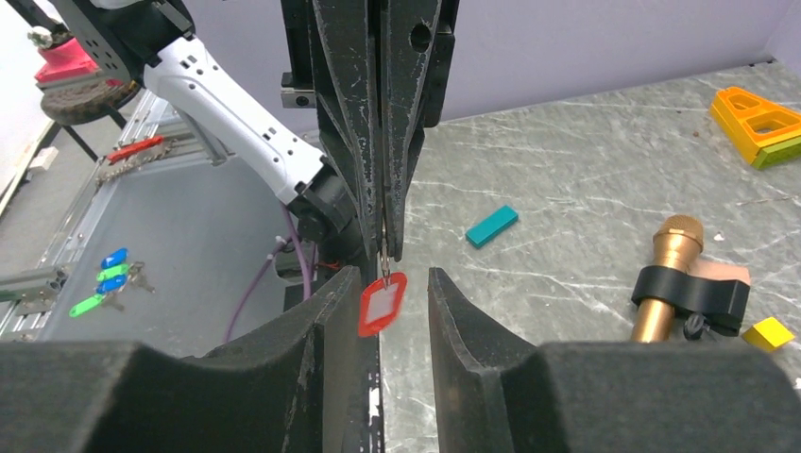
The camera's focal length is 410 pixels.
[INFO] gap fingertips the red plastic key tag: 0.020 m
